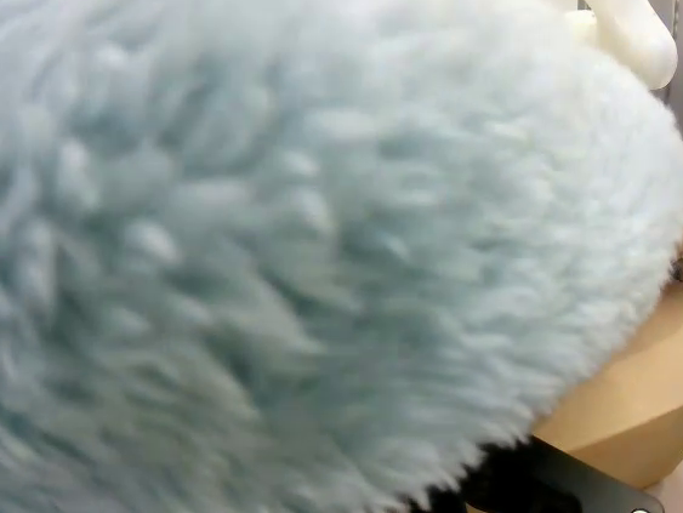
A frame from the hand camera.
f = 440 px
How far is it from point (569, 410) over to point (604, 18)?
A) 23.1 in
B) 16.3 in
A) 23.1 in
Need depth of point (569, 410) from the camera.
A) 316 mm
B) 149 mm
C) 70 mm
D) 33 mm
B) 149 mm
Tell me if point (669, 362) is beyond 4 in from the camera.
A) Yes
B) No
A) Yes
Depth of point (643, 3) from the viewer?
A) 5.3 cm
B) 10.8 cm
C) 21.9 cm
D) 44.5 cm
D) 44.5 cm
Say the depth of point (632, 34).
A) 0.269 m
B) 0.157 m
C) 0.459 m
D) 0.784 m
C) 0.459 m
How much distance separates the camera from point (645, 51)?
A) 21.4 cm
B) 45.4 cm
B) 45.4 cm
